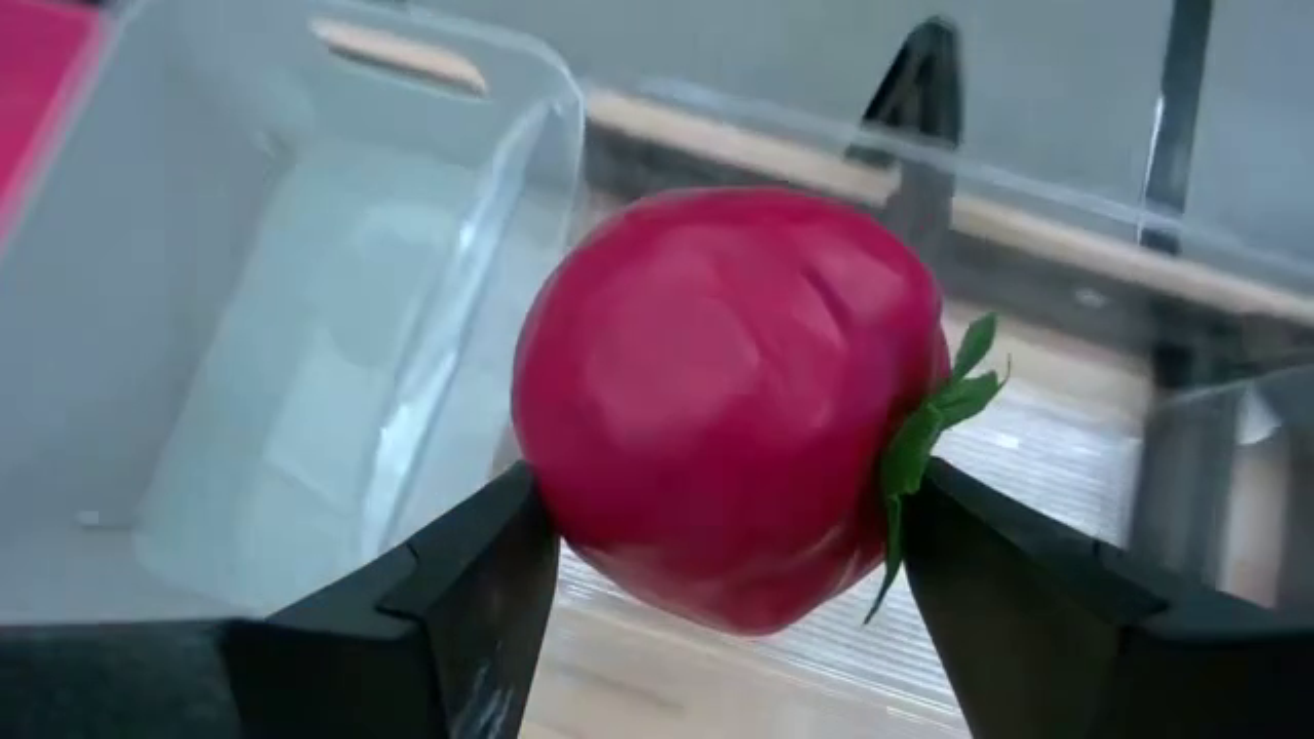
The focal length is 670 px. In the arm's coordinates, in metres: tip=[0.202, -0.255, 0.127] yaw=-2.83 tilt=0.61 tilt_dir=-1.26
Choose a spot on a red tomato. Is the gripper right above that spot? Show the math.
Red tomato: at (731, 356)
Going straight down, the gripper lands at: (729, 486)
Error right in the image ≈ -0.002 m
Error up in the image ≈ 0.012 m
Image right, in the arm's axes = (cos(yaw), sin(yaw)) = (cos(-2.83), sin(-2.83)) = (-0.952, -0.307)
Image up, in the arm's axes = (-sin(yaw), cos(yaw)) = (0.307, -0.952)
Move = error right * image right + error up * image up = -0.002 * (-0.952, -0.307) + 0.012 * (0.307, -0.952) = (0.006, -0.011) m
New position = tip + move = (0.202, -0.255) + (0.006, -0.011) = (0.208, -0.266) m
Length of the move = sqrt(0.006^2 + (-0.011)^2) = 0.013 m
Lined up (within 0.02 m)? 0.013 < 0.02, so yes
